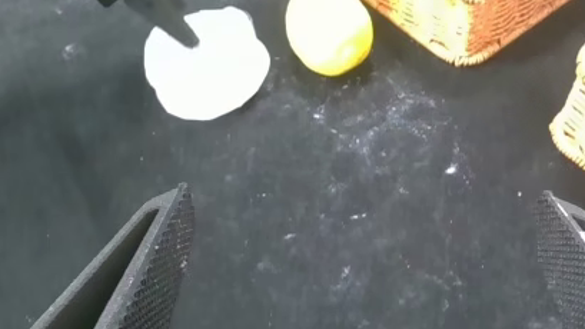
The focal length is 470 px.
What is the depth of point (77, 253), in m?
0.354
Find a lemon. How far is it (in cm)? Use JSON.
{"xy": [328, 20], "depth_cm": 35.6}
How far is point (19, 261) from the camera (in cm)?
35.9
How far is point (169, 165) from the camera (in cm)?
38.0
